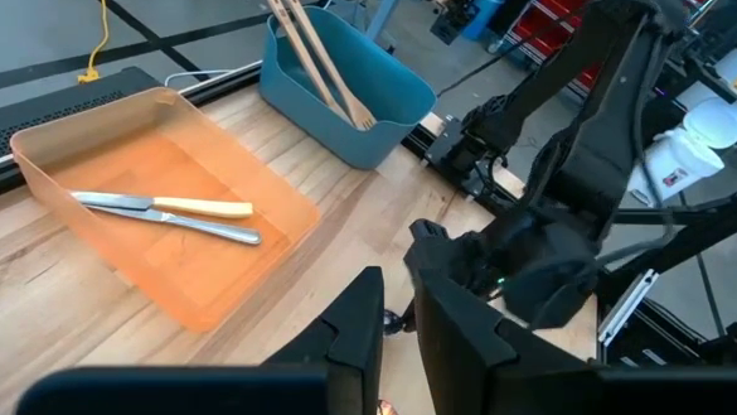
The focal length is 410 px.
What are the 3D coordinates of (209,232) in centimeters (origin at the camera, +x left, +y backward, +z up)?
(18.4, -46.7, -2.9)

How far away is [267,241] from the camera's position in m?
0.501

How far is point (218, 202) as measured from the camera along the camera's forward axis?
48.2cm

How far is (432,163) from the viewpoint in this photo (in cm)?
76.1

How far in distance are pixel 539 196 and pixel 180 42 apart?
2184mm

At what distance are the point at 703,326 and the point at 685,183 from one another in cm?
130.1

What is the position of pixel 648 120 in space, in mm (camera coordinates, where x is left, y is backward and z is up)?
(-2518, -3688, 782)

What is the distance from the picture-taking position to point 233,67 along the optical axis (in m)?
2.120

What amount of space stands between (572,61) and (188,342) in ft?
1.848

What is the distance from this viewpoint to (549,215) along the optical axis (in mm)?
350

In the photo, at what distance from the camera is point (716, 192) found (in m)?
3.829

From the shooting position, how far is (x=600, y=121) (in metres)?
0.371

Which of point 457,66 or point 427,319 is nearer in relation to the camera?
point 427,319

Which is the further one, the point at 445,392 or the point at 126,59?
the point at 126,59

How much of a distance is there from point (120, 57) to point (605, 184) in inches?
80.40

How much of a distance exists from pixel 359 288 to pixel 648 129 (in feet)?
14.704

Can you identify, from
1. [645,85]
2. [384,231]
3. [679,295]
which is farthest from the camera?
[679,295]

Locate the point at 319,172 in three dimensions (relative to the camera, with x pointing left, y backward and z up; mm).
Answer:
(76, -627, 54)

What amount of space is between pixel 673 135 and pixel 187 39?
3.783 metres

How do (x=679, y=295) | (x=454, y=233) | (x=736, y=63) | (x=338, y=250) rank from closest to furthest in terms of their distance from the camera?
(x=338, y=250) < (x=454, y=233) < (x=679, y=295) < (x=736, y=63)

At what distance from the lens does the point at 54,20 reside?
68.62 inches

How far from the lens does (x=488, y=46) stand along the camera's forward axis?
4.198 metres

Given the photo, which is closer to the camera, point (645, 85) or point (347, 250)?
point (645, 85)
